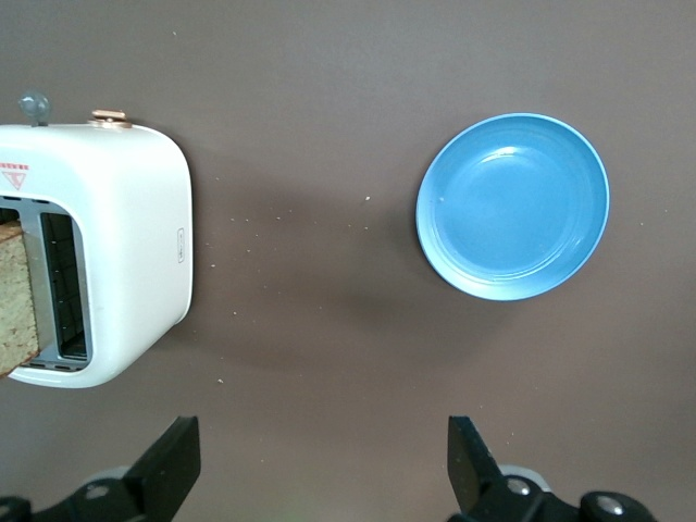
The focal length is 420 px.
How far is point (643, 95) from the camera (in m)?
0.424
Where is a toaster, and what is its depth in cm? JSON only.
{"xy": [98, 190], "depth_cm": 31.7}
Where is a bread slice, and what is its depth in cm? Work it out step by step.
Pixel: (17, 321)
Edges: (19, 225), (19, 364)
Apparent size = 364 - 225 = 139 px
Actual size ≈ 11.3 cm
Distance from the camera = focal length * actual size / apparent size = 420 * 11.3 / 139 = 34.1 cm
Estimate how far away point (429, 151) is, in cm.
45.0
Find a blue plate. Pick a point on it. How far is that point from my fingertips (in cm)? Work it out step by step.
Where the fingertips would meet: pixel (325, 424), depth ≈ 16.4 cm
Blue plate: pixel (513, 206), depth ≈ 45.7 cm
Ahead = object depth - fingertip depth = 45.7 - 16.4 = 29.3 cm
Right of the fingertips ≈ 18.7 cm
Down from the fingertips ≈ -12.7 cm
Distance = sqrt(ahead^2 + right^2 + down^2) = sqrt(29.3^2 + 18.7^2 + (-12.7)^2) = 37.0 cm
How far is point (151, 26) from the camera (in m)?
0.426
